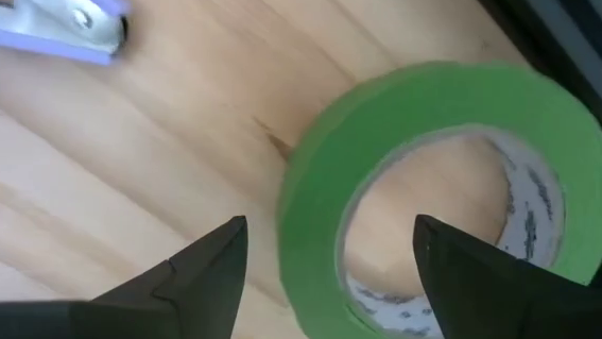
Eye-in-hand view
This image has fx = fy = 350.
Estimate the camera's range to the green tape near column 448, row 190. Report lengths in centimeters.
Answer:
13.6 cm
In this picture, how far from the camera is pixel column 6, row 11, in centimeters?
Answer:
9.6 cm
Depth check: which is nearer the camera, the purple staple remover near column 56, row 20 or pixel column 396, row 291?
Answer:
the purple staple remover near column 56, row 20
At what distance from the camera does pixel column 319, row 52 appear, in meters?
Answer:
0.118 m
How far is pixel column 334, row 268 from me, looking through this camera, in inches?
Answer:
4.7 in
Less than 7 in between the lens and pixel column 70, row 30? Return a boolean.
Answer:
true
